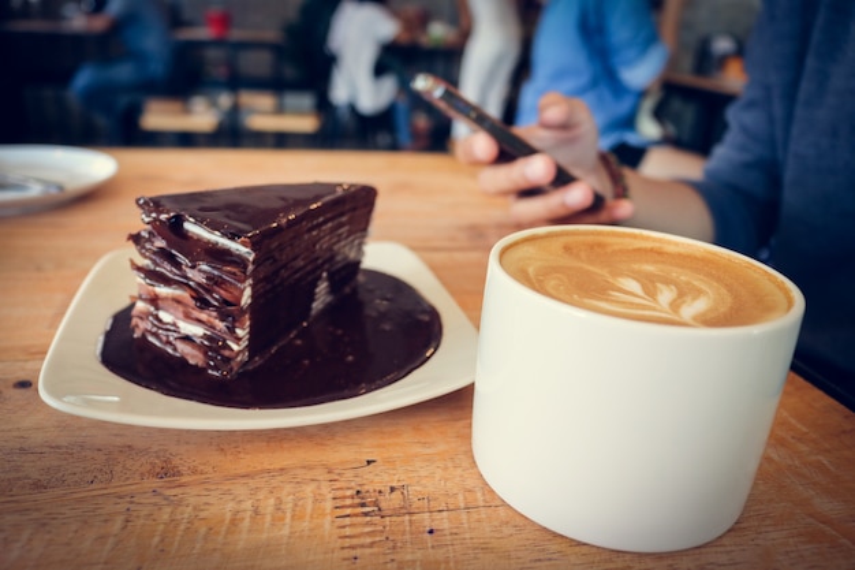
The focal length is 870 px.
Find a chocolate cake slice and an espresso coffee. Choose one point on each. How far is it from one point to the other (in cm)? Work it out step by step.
Chocolate cake slice: at (245, 268), depth ≈ 33.5 cm
Espresso coffee: at (646, 278), depth ≈ 28.8 cm
Offset across the image ≈ 14.3 cm
Depth offset = 33.5 - 28.8 = 4.7 cm
Distance = √(offset across the image² + depth offset²) = √(14.3² + 4.7²) = 15.1 cm
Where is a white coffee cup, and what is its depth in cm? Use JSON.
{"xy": [623, 409], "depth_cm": 24.4}
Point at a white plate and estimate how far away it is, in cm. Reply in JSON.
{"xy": [161, 410], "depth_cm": 29.6}
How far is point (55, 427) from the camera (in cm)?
30.0
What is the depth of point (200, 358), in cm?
33.6
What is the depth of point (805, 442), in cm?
31.2
